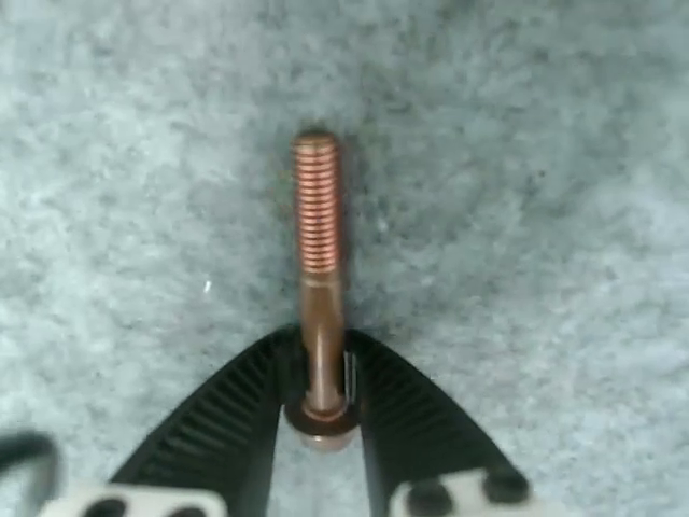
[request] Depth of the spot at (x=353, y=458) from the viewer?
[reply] ~143 millimetres
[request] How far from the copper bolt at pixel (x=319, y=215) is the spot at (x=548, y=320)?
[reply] ~63 millimetres
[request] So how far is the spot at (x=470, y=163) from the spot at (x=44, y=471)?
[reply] ~154 millimetres
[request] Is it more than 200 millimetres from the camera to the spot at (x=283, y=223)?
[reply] no
